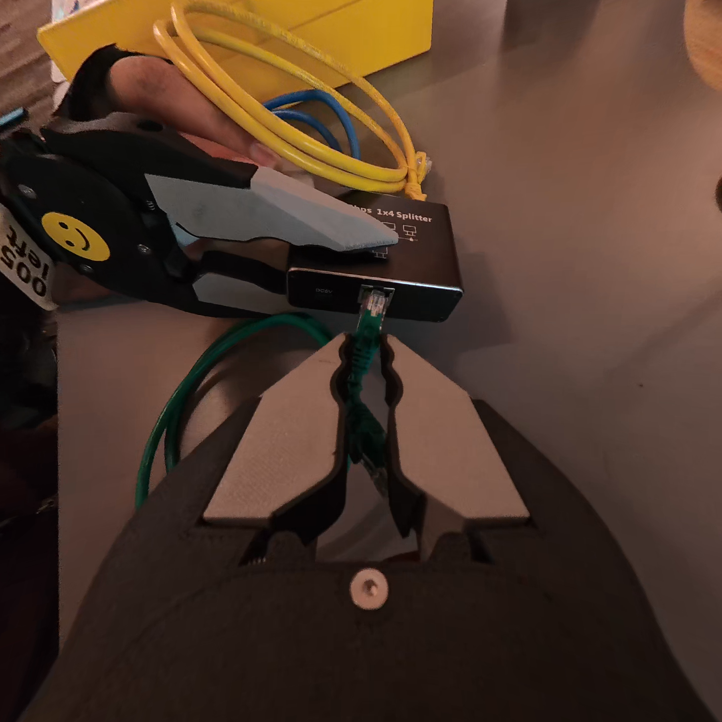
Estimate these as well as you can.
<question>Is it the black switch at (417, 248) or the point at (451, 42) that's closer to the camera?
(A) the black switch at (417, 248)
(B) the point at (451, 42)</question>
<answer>(A) the black switch at (417, 248)</answer>
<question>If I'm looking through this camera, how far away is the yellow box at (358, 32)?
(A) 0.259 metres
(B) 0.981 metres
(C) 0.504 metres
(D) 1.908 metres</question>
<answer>(A) 0.259 metres</answer>
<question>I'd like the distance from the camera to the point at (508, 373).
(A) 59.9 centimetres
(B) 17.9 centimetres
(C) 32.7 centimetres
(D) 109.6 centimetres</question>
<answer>(B) 17.9 centimetres</answer>
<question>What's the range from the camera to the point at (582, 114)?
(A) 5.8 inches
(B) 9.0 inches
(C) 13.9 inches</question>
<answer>(B) 9.0 inches</answer>
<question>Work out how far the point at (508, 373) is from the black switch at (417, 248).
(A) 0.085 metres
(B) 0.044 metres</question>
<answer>(A) 0.085 metres</answer>
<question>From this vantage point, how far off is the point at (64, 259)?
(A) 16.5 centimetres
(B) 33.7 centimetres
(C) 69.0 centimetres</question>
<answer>(A) 16.5 centimetres</answer>
